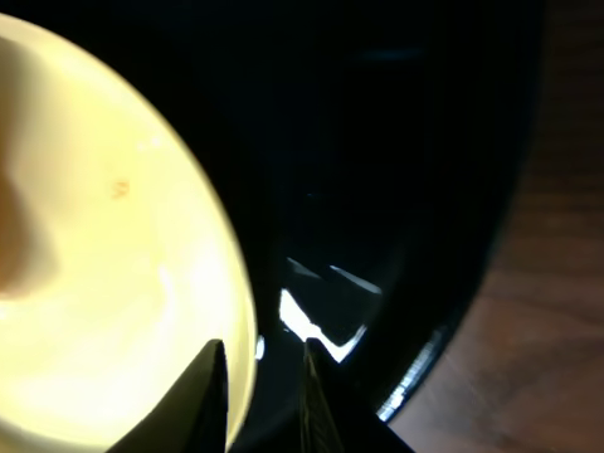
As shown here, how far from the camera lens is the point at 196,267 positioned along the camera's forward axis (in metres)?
0.13

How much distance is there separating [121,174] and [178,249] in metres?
0.03

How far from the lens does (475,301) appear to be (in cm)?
12.9

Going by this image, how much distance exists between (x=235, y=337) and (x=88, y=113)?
0.09 metres

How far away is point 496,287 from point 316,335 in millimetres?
56

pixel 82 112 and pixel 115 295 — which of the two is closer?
pixel 82 112

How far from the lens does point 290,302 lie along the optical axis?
0.14 meters

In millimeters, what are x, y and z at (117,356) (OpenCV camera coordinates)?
(-72, 50, 151)

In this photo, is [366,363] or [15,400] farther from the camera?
[15,400]

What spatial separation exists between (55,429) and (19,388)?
25 millimetres

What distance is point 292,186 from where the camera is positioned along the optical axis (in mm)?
125

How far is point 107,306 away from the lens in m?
0.14

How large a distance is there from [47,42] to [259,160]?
7.3 cm

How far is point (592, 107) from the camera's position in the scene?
4.34 inches

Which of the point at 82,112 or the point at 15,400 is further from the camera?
the point at 15,400

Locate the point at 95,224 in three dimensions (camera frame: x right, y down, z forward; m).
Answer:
(-0.073, -0.001, 0.136)

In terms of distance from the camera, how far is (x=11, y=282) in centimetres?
14.7

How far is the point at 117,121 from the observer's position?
12.2 centimetres

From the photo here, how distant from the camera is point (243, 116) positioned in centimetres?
12.1

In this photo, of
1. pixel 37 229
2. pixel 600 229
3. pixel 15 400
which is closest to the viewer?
pixel 600 229

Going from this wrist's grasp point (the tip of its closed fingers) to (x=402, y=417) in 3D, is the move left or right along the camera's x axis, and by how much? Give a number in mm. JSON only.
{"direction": "right", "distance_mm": 44}

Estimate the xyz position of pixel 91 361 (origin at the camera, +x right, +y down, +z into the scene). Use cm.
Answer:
(-8.4, 5.4, 15.4)

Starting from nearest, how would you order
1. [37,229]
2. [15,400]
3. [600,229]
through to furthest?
[600,229]
[37,229]
[15,400]

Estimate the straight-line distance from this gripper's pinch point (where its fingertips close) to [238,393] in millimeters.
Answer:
44

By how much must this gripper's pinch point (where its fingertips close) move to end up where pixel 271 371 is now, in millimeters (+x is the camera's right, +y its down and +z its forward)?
(-1, 17, 50)

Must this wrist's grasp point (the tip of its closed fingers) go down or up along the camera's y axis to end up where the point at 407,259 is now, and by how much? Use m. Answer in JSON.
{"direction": "up", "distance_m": 0.025}

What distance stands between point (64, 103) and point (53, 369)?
4.28 inches
